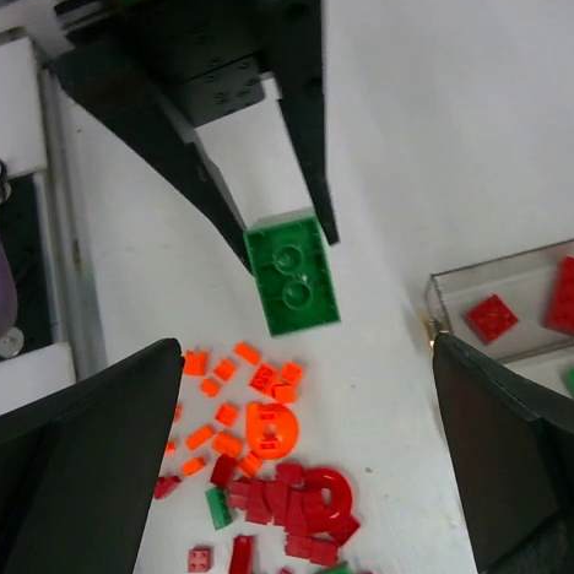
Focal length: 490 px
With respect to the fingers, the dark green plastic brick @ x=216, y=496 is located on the left.
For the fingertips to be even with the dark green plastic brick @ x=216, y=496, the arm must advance 4.1 cm.
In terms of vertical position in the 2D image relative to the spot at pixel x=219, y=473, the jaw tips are further up.
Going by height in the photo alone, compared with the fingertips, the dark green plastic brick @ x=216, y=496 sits lower.
